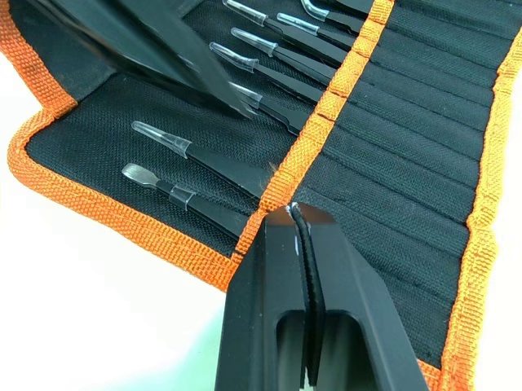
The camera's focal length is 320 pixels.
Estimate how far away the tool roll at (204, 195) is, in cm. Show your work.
True size ≈ 15.3 cm
Opposite edges: (44, 195), (499, 195)
Size in pixels = 499 - 44 = 455 px
Depth = focal length × true size / size in pixels = 320 × 15.3 / 455 = 10.8 cm
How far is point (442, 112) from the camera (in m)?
0.126
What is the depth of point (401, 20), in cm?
14.8
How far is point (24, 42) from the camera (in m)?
0.108
